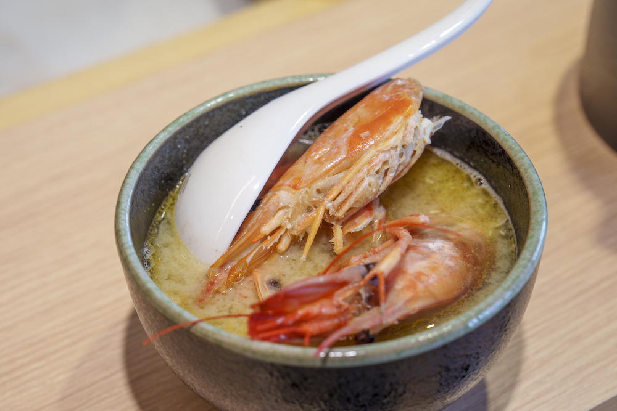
Prompt: does the spot at (377, 228) sit closer to the lens than the shrimp antenna @ (187, 324) does
(yes/no)
Response: no

Prompt: How much more distant than the green bowl rim @ (350, 351) is the spot at (268, 261)?
Response: 58 mm.

Prompt: is the spot at (334, 168) closer than 190 mm to the camera
(yes/no)
Response: no

Prompt: How far away from the viewer does the spot at (567, 305) sit?
Response: It's 290 mm away.

